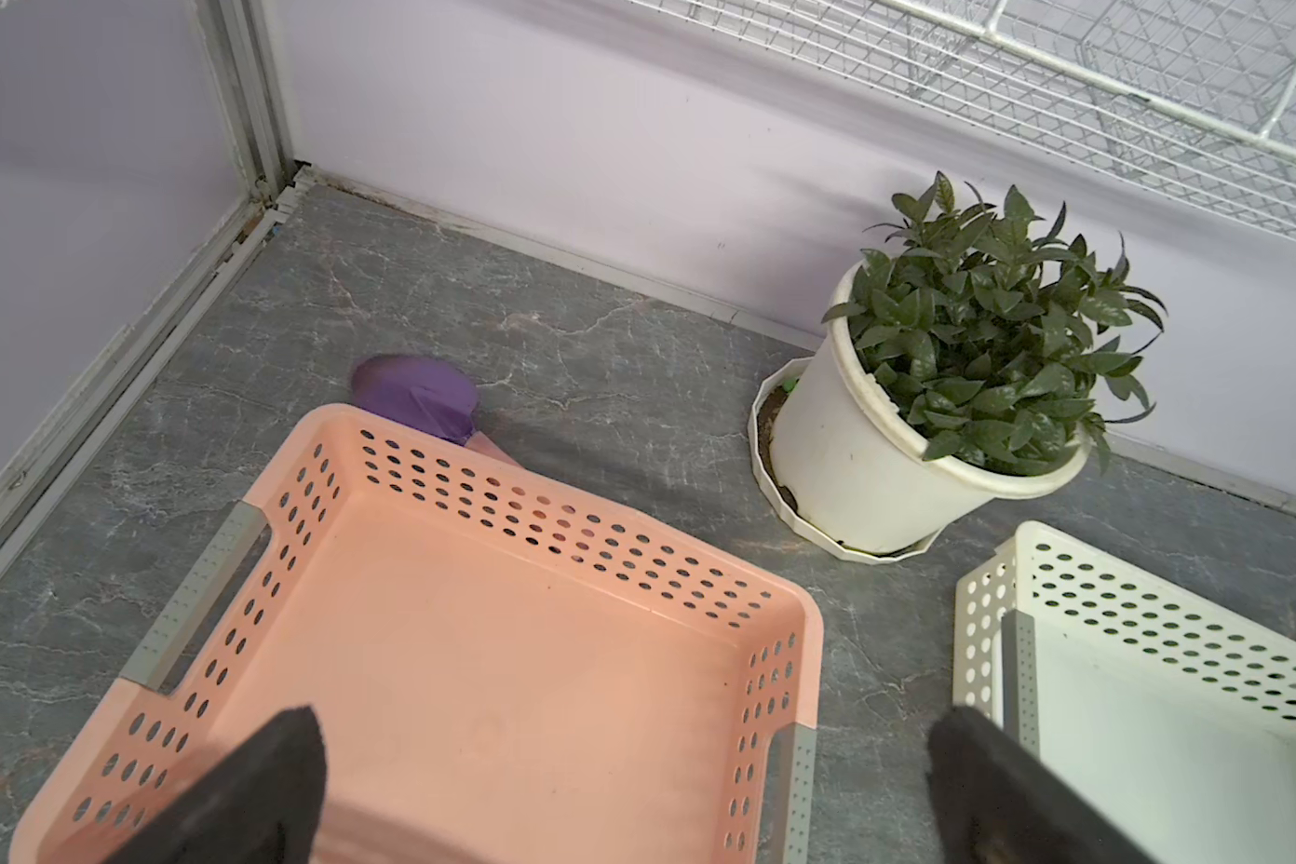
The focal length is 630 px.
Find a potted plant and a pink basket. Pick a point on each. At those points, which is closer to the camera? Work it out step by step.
Potted plant: pixel (937, 415), depth ≈ 33.2 cm
Pink basket: pixel (552, 671), depth ≈ 37.0 cm
Compare the depths: 33.2 < 37.0
Closer to the camera: potted plant
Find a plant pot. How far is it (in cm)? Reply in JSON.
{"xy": [875, 497], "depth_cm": 39.5}
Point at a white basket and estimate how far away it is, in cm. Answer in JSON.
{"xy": [1248, 757], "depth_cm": 43.5}
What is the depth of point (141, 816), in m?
0.282
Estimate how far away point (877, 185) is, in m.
0.484
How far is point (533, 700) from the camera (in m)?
0.360
